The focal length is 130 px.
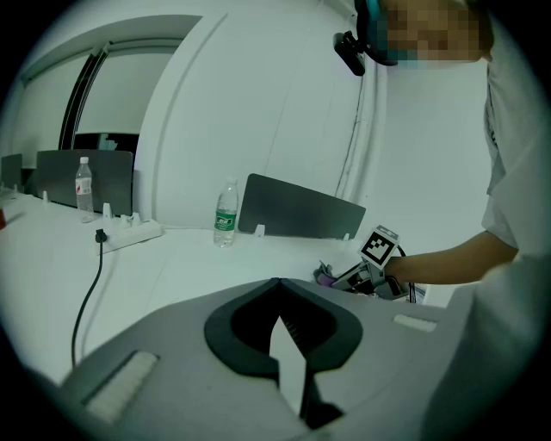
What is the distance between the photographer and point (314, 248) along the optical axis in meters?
0.593

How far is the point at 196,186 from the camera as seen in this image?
1.602ft

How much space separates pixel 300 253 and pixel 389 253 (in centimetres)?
34.0

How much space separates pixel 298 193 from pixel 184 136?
53.0 centimetres

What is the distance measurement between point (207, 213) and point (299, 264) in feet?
1.457

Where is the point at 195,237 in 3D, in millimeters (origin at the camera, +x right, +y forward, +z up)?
(-288, 408, -72)

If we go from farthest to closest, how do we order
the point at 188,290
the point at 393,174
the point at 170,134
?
1. the point at 393,174
2. the point at 170,134
3. the point at 188,290

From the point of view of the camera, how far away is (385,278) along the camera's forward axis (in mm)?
204

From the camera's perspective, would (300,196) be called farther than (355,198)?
No

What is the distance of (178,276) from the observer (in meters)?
0.238

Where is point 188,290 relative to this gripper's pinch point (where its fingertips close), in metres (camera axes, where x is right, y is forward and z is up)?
(-0.191, 0.105, -0.099)

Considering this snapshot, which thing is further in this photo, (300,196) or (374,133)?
(374,133)

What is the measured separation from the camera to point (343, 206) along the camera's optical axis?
68.8 centimetres

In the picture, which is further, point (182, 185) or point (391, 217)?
point (391, 217)

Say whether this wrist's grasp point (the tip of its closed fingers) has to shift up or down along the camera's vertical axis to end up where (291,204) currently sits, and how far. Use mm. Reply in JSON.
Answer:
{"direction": "up", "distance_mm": 107}

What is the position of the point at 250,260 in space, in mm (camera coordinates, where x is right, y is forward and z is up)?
(-83, 385, -136)

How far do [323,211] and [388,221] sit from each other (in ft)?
1.951

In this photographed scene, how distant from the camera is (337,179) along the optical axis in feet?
2.590

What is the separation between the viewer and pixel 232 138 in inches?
18.92

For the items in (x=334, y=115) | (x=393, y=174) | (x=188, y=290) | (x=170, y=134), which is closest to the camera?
(x=188, y=290)

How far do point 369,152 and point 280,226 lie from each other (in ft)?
2.899

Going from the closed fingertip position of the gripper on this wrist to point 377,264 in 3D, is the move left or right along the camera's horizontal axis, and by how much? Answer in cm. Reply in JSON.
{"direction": "right", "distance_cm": 19.0}

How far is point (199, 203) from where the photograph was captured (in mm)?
514

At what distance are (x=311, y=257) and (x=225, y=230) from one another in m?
0.339

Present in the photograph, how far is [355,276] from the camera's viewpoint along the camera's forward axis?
0.846 ft

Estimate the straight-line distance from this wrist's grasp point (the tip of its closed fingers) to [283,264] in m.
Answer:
0.315

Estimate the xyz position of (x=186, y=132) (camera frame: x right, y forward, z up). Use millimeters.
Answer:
(-364, 398, 338)
